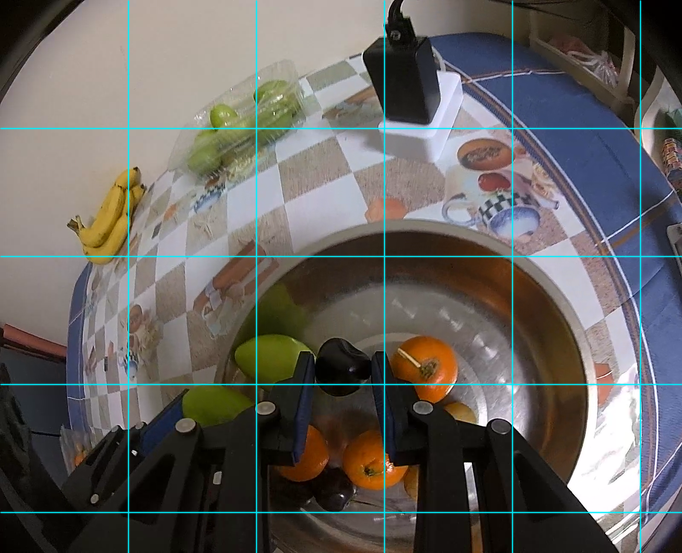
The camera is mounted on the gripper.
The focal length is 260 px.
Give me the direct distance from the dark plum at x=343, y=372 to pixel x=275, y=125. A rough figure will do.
26 cm
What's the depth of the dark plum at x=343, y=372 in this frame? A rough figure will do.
12 cm
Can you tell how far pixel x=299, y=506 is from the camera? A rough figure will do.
14 cm
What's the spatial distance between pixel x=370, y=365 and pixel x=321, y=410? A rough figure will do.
6 cm
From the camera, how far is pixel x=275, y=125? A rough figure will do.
24 cm
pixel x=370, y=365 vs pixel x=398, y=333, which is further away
Pixel x=398, y=333
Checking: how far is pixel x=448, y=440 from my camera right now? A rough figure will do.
6 cm
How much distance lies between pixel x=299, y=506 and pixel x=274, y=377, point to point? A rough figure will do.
10 cm
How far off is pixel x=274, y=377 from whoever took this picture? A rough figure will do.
14 cm
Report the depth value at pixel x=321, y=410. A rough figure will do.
16 cm
